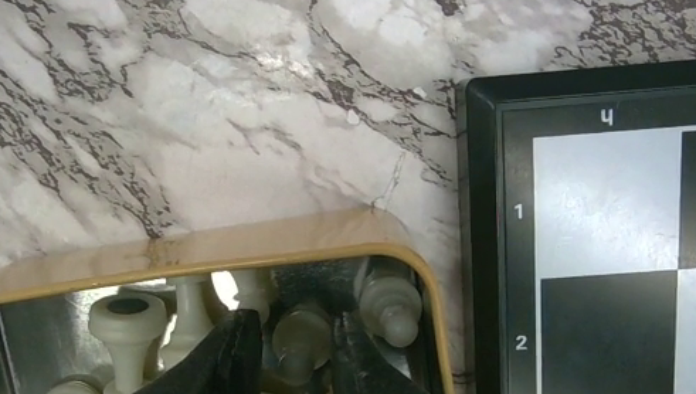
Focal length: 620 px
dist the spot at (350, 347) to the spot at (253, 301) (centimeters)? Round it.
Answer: Around 5 centimeters.
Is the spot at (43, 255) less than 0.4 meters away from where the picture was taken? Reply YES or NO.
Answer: YES
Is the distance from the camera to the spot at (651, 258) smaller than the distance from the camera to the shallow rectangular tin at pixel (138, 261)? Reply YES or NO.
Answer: NO
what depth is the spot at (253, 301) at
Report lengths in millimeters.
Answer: 152 millimeters or so.
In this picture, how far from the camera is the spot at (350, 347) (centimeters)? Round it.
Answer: 11 centimeters or so.
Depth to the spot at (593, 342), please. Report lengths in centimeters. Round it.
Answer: About 15 centimeters from the camera.
